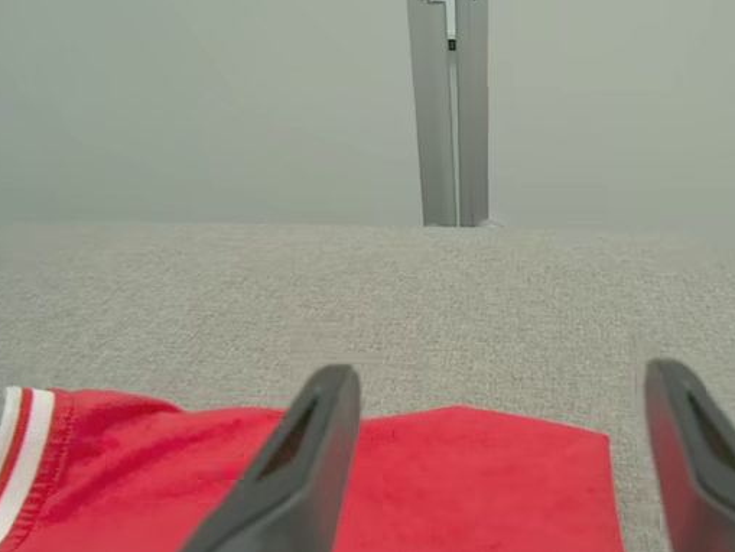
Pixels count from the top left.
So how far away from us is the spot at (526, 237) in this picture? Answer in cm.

Approximately 45.2 cm.

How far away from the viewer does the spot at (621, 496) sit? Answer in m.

0.242 m, roughly.

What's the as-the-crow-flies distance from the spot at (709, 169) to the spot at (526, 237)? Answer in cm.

Close to 36.5 cm.

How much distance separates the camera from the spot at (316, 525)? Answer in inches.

The spot at (316, 525) sits about 3.4 in away.

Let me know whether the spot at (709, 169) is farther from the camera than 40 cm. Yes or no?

yes

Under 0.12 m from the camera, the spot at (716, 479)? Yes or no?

yes

